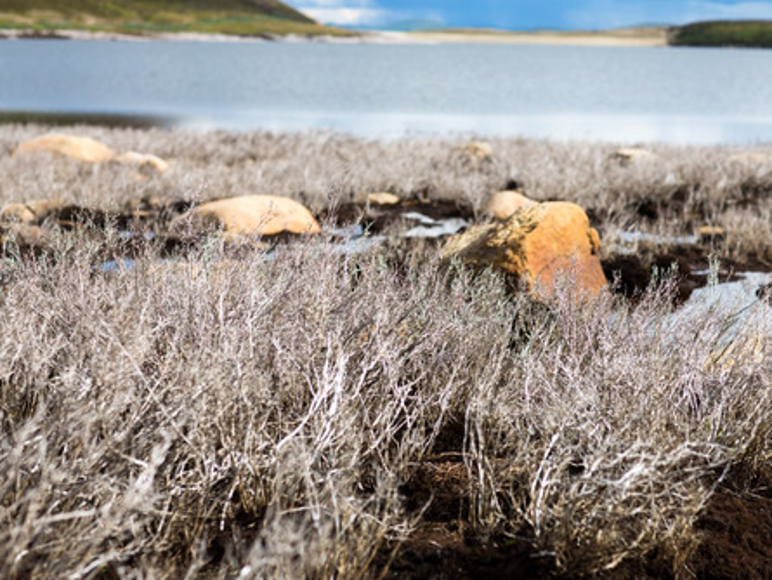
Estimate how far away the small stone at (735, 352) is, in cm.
368.5
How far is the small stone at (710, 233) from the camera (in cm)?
896.1
